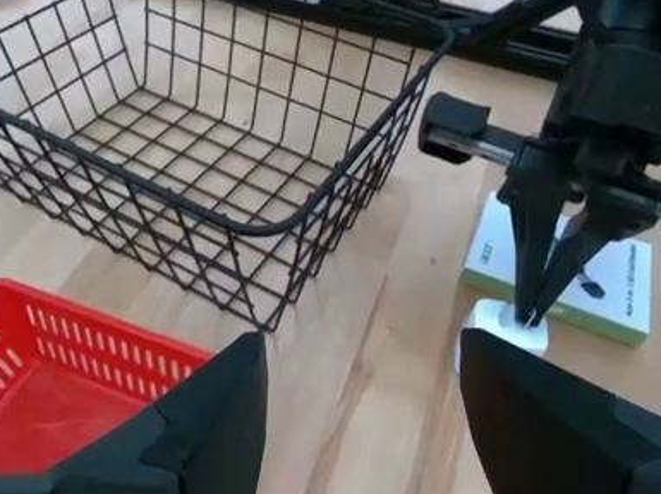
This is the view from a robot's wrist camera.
1. How much left-right adjustment before the fingers are lined up with the white-and-green card box at (598, 280)?
7.0 inches to the right
2. Sideways distance, fingertips to the red basket at (12, 364)?
6.7 inches to the left
3. In the eye-in-hand camera, how far vertically is the red basket at (12, 364) from the gripper's approach line?
4.1 inches down
4. What's the remaining forward stroke to the white-and-green card box at (598, 280)?
9.4 inches
